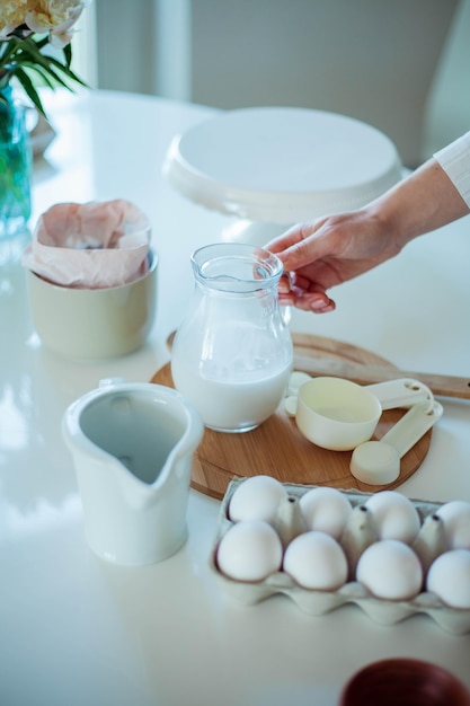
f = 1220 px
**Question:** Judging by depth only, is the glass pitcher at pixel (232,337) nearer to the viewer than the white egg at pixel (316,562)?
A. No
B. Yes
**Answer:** A

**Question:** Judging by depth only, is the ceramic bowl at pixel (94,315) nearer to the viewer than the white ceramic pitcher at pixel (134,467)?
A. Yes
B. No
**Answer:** B

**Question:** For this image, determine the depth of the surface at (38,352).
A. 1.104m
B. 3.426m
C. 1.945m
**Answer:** A

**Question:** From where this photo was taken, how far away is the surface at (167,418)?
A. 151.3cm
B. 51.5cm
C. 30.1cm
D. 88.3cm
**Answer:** D

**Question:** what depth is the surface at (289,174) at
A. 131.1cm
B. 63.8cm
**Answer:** A

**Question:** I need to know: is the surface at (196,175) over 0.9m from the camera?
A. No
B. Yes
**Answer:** B

